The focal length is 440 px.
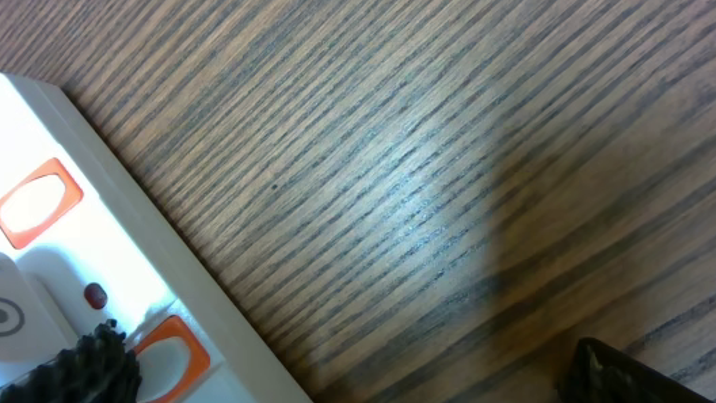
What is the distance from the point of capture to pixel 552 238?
4.05 inches

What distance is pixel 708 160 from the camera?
9.4 centimetres

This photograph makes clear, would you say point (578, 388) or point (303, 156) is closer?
point (578, 388)

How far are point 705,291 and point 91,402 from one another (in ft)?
0.41

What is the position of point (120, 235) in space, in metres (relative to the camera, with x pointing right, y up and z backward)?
(-0.060, -0.009, -0.111)

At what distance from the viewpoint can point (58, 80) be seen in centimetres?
14.2

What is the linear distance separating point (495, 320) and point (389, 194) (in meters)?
0.04

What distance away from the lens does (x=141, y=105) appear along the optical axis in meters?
0.13

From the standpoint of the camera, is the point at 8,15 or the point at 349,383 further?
the point at 8,15

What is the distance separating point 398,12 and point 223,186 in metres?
0.07

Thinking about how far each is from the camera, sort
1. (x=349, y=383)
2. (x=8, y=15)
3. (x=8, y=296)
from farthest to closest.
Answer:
(x=8, y=15) → (x=349, y=383) → (x=8, y=296)

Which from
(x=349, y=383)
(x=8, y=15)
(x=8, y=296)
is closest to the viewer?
(x=8, y=296)

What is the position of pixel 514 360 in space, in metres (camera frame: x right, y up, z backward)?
(0.038, -0.038, -0.105)

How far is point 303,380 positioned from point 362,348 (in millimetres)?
20

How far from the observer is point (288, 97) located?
12.1 centimetres

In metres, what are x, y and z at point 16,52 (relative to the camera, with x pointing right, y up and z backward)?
(-0.115, 0.051, -0.147)

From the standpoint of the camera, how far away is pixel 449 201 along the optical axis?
109mm

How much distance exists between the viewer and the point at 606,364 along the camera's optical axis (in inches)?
3.23

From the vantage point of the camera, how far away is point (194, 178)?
0.13 m

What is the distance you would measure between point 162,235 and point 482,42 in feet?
0.32

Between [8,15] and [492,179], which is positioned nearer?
[492,179]

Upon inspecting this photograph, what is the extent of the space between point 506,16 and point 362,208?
0.192ft

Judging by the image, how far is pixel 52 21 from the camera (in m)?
0.14
